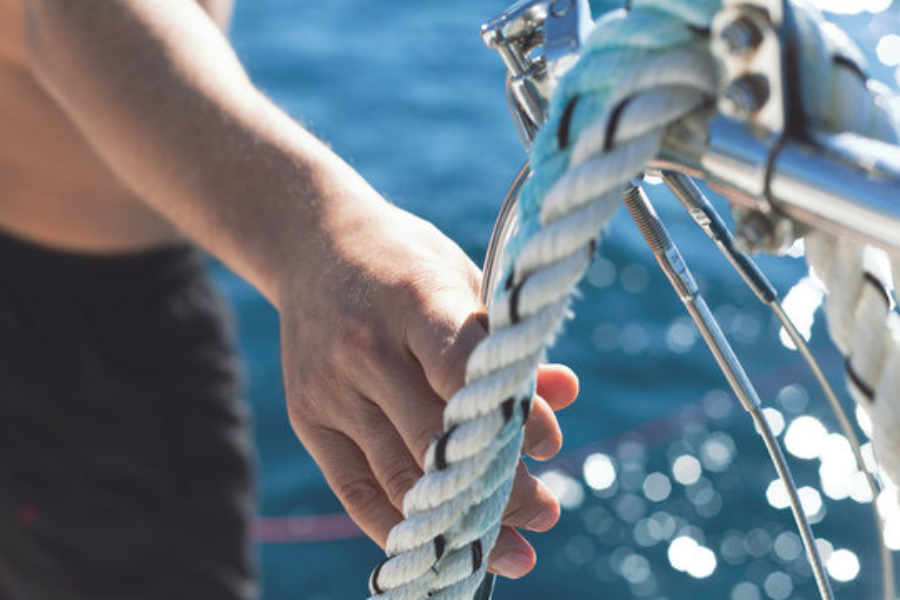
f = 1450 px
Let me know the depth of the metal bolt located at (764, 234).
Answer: Around 65.3 cm
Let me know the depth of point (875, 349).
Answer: Around 65.7 cm
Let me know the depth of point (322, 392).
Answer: Around 89.7 cm
